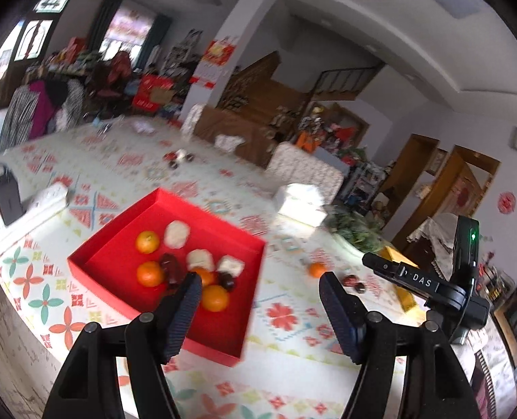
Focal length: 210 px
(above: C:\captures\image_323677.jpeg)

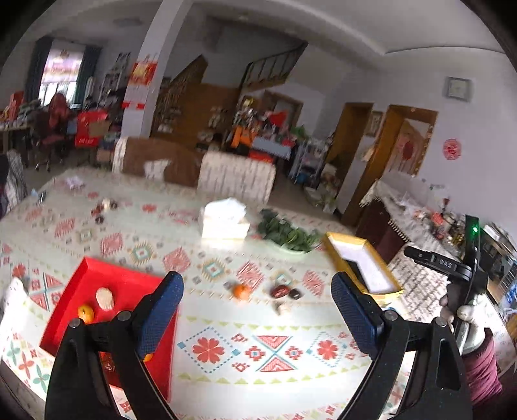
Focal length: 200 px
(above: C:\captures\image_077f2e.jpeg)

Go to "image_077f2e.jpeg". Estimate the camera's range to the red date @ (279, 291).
roughly 43.4cm
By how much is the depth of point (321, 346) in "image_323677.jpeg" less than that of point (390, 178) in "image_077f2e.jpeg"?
148.7cm
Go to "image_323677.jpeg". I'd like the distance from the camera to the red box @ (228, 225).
roughly 38.1cm
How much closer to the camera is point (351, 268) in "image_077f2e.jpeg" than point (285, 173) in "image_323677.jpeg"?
48.3cm
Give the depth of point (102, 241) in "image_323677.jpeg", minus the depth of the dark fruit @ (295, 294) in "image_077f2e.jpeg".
-21.1cm
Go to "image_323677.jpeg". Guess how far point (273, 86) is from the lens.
roughly 395.5cm
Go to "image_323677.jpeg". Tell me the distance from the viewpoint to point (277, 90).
roughly 392.9cm
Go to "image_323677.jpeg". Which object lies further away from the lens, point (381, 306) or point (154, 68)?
point (154, 68)
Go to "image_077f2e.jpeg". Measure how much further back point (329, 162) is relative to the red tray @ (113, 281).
roughly 365.6cm
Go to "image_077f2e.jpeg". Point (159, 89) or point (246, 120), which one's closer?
point (159, 89)
